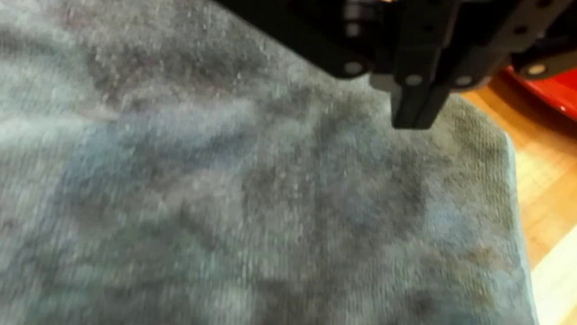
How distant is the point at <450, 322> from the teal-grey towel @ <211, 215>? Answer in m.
About 0.095 m.
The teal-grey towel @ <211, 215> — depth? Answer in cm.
About 16.1 cm.
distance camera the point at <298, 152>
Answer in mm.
About 178 mm.
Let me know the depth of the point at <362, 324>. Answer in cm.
About 14.8 cm.
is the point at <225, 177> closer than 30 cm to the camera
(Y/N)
Y.
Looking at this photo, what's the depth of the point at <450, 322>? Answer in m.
About 0.151 m.
